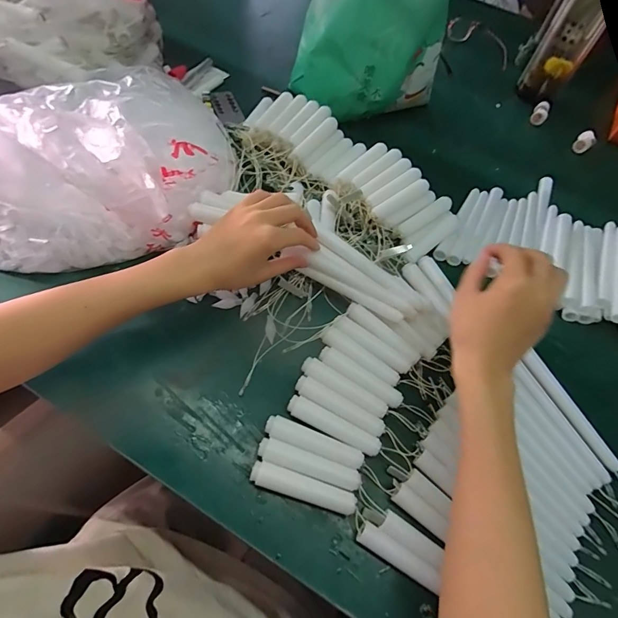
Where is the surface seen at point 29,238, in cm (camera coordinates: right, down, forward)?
(-29.6, -7.5, 40.5)

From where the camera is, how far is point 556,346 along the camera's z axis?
440 mm

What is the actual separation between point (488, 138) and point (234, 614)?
750mm

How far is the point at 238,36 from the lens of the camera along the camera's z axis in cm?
75.2

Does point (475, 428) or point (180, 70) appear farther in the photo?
point (180, 70)

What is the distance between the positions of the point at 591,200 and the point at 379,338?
1.493 feet

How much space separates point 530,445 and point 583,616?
0.432 ft

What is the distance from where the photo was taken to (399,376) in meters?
0.38

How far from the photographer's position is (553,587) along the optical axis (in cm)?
30.0

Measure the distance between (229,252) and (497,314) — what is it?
0.23 metres

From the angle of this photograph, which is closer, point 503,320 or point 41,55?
point 503,320

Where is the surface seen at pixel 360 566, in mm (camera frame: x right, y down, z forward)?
(40, 202, 299)

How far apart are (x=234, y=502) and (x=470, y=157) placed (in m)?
0.57

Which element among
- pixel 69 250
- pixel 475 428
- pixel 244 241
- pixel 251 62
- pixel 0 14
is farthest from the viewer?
pixel 251 62

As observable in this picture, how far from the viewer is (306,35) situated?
55.5 centimetres

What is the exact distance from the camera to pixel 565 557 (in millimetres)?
311

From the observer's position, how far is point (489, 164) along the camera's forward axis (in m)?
0.59

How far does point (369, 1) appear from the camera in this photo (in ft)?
1.56

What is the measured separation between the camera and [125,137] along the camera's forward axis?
1.202ft

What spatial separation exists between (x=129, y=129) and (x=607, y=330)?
564mm

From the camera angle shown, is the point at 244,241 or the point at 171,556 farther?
the point at 171,556

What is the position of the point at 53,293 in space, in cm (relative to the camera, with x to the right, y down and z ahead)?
(-21.1, -1.2, 31.6)

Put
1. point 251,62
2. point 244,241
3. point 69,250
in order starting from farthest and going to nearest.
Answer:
point 251,62, point 69,250, point 244,241
